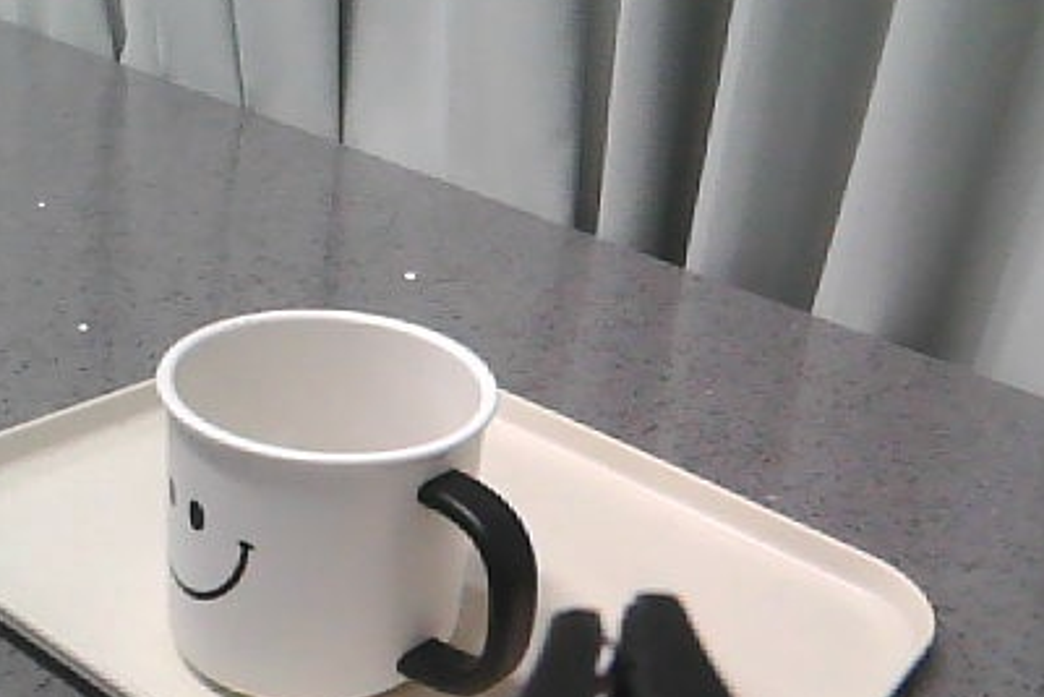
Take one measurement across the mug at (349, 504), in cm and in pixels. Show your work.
True size ≈ 9.2 cm
Opposite edges: (169, 514), (500, 497)
Apparent size = √((500 − 169)² + (514 − 497)²) = 331 px
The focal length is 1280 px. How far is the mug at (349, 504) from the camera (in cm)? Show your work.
Depth = focal length × true size ÷ apparent size = 1280 × 9.2 ÷ 331 = 35.6 cm
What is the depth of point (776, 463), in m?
0.544
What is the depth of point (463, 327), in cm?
62.1
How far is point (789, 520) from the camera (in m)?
0.472
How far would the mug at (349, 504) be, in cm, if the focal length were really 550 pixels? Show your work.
Depth = focal length × true size ÷ apparent size = 550 × 9.2 ÷ 331 = 15.3 cm
